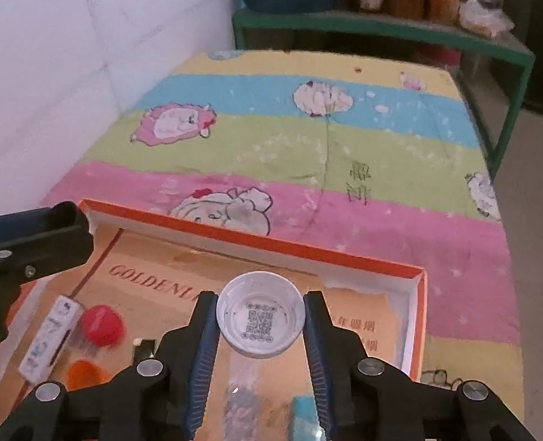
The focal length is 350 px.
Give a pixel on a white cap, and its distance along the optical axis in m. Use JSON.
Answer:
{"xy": [260, 321], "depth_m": 0.115}

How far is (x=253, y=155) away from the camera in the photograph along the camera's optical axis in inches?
14.58

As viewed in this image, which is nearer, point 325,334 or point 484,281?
point 325,334

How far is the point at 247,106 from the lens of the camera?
45.1cm

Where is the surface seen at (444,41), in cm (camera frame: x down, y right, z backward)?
(-43.6, 42.8, -68.8)

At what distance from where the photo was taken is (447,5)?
0.687 metres

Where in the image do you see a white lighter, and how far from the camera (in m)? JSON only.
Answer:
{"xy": [48, 338], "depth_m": 0.212}

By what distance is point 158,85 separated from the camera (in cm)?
53.2

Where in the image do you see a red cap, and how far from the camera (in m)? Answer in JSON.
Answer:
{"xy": [102, 324], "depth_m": 0.219}

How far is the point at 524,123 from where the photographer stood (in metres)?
1.353

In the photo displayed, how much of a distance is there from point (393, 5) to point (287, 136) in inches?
25.55

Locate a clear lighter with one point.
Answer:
(241, 427)

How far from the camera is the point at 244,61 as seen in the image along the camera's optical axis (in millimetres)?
573

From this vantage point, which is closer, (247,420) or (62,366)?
(247,420)

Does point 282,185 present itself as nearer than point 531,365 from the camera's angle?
Yes

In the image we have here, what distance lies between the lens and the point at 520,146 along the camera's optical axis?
122.8 centimetres

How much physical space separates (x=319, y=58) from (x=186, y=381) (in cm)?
59.8

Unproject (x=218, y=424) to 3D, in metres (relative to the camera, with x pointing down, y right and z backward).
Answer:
(0.128, -0.032, -0.187)

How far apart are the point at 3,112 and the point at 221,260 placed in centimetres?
29.2

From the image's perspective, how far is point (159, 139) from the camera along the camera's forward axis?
0.410 m

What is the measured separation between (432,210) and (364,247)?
0.085 meters
